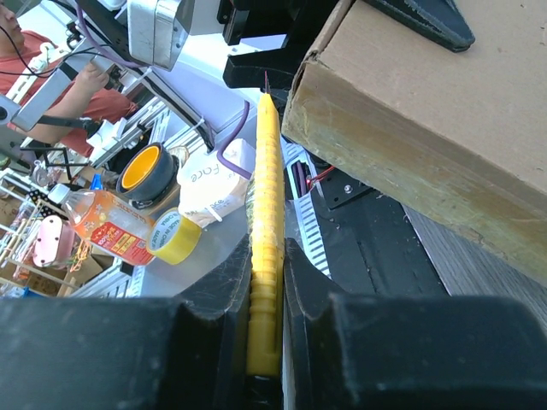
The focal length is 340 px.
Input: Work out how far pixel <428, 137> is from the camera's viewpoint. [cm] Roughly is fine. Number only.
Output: 15
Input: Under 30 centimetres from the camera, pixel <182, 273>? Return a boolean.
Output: False
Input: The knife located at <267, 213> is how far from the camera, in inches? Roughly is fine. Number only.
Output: 4
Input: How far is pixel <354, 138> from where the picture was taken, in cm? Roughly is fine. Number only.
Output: 18
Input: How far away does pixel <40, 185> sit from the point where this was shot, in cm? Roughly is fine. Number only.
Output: 306
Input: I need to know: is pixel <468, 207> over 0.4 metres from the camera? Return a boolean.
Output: False
